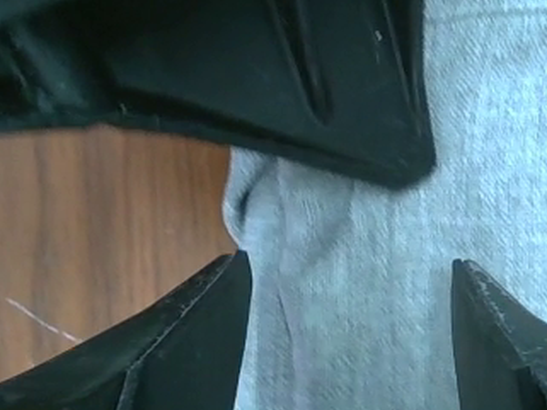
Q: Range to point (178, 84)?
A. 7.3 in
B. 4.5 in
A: B
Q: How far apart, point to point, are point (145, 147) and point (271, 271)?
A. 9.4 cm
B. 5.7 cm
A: B
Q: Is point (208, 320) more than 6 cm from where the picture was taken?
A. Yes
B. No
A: A
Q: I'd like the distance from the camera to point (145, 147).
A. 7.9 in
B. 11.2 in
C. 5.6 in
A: A
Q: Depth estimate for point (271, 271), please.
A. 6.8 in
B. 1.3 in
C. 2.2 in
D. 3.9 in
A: A
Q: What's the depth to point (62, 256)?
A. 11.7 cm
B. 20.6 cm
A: B
